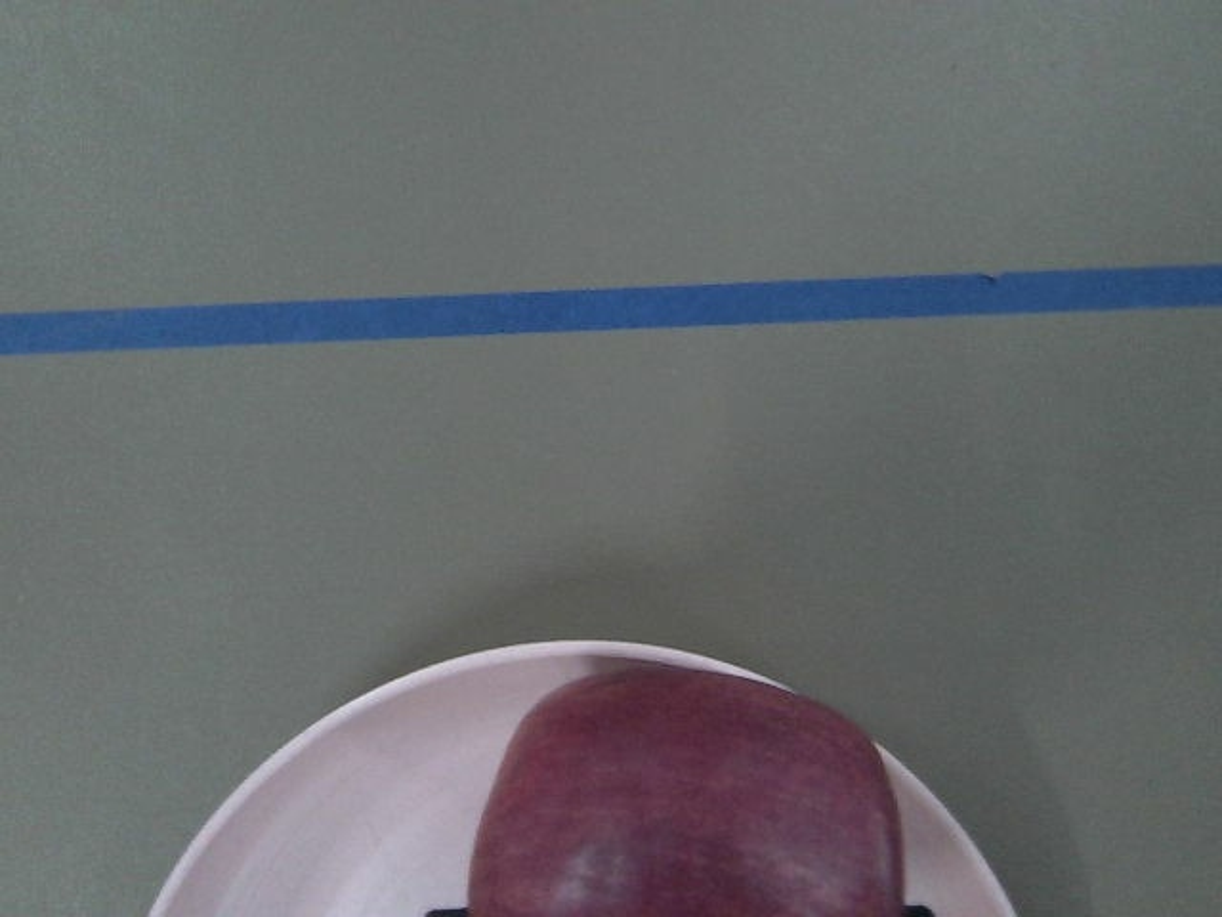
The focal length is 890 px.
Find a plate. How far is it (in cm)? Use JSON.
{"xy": [354, 822], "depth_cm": 20.4}
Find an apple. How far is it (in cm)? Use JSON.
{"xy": [663, 791], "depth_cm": 15.4}
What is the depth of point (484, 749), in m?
0.20
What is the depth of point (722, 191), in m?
0.22
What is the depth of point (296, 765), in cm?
19.0
